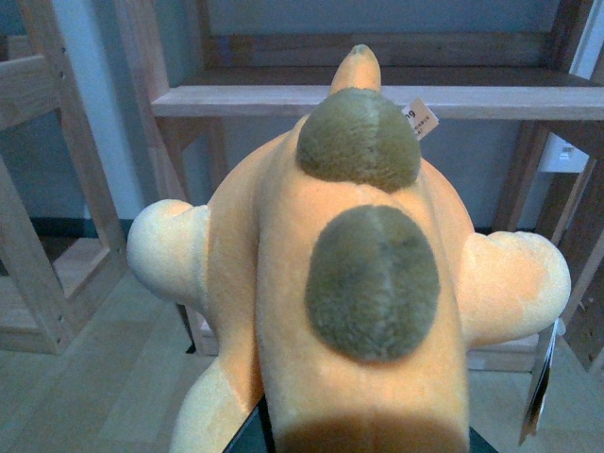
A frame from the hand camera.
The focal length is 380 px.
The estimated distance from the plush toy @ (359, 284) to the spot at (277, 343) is 0.8 inches.
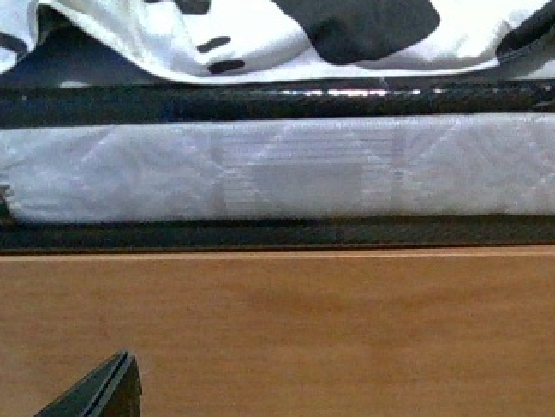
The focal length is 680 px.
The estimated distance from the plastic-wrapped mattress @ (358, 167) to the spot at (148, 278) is 4.5 inches.
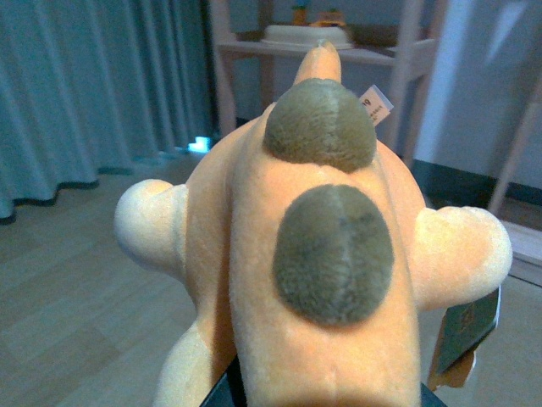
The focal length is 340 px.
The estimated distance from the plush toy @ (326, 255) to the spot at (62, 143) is 55.4 inches.
